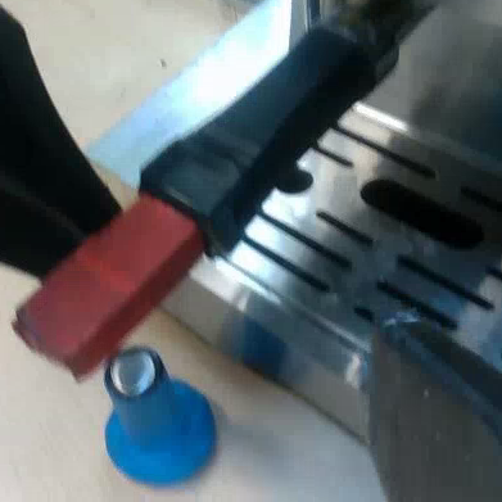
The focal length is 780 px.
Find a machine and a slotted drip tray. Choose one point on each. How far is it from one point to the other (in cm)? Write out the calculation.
Machine: at (369, 272), depth ≈ 33.4 cm
Slotted drip tray: at (385, 225), depth ≈ 34.7 cm
Gap across the image ≈ 2.3 cm
Depth gap = 34.7 − 33.4 = 1.3 cm
Straight-line distance = √(gap across the image² + depth gap²) = √(2.3² + 1.3²) = 2.6 cm
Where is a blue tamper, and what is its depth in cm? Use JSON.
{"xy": [161, 429], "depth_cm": 32.9}
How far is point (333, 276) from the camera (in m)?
0.34
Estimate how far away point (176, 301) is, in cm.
37.7
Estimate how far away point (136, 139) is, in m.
0.42
